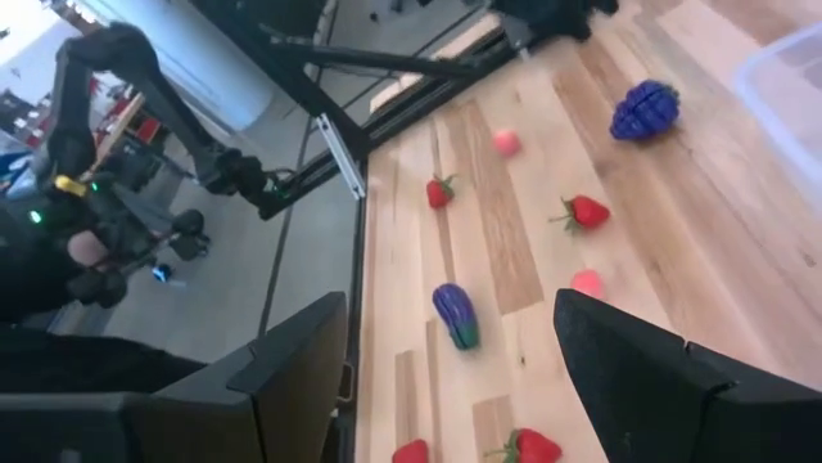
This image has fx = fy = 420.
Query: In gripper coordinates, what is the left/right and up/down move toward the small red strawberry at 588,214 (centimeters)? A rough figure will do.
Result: Right: 15 cm, down: 6 cm
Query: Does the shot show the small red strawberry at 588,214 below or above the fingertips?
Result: Above
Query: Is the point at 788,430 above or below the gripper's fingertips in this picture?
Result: Below
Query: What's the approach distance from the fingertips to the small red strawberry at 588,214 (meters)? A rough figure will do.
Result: 0.27 m
